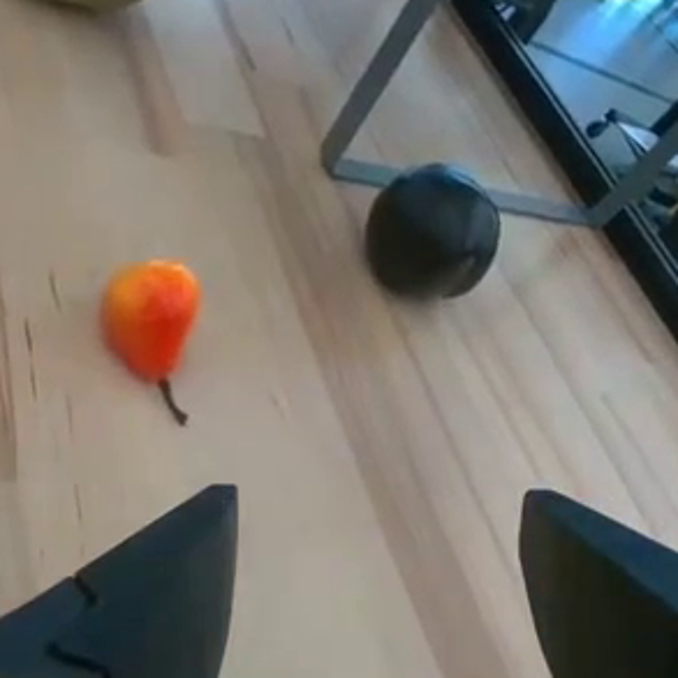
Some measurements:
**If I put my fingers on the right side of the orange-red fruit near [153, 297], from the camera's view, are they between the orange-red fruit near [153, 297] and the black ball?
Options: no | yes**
yes

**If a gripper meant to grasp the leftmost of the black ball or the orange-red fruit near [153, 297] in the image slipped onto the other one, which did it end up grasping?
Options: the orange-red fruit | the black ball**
the black ball

